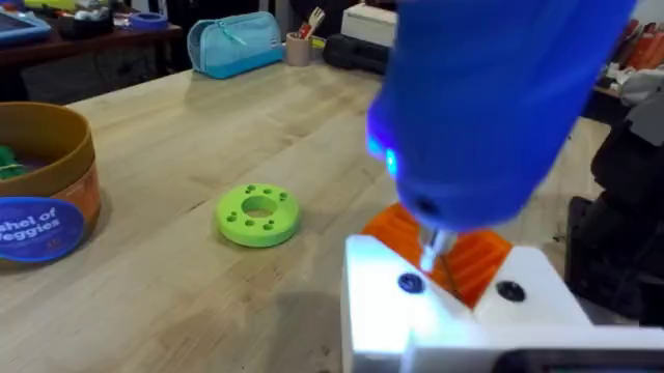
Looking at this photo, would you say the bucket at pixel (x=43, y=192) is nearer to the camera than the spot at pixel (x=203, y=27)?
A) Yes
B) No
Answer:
A
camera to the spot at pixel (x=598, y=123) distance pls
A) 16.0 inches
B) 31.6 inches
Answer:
B
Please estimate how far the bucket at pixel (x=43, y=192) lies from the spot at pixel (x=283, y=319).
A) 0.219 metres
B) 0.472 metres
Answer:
A
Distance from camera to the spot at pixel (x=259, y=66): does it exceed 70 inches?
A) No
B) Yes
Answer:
A
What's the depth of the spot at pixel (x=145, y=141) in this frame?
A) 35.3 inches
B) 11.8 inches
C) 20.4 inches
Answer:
C
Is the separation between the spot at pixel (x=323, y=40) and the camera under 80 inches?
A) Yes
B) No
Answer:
A
